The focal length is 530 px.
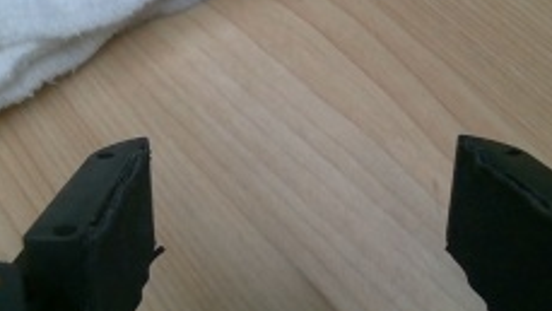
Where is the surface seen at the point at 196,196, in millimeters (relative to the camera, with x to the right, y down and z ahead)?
(-21, 11, 141)

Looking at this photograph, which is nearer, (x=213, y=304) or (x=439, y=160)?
(x=213, y=304)

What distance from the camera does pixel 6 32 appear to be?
0.13 metres

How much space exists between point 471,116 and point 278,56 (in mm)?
64

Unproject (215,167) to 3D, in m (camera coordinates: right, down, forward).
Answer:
(-0.017, 0.003, 0.146)

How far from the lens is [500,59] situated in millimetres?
180

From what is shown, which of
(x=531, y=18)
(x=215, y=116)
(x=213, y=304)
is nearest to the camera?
(x=213, y=304)

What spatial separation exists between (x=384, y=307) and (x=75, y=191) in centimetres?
9.0

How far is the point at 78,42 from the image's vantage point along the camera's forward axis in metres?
0.14

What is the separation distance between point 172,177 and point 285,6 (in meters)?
0.07

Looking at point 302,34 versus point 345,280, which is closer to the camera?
point 345,280

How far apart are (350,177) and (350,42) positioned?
4.8cm

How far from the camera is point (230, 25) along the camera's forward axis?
168mm

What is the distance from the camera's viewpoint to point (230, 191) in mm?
143

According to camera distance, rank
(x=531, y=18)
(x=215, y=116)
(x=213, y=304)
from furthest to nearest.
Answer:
(x=531, y=18) > (x=215, y=116) > (x=213, y=304)

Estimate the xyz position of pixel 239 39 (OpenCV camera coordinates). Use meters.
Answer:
(-0.012, -0.037, 0.166)

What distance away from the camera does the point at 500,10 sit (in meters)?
0.19

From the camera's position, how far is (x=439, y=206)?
0.15 m

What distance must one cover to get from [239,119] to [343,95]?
34mm

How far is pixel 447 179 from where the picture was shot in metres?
0.16

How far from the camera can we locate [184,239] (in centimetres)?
13.6

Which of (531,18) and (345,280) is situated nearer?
(345,280)

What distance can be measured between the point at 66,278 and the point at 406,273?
9.9 cm
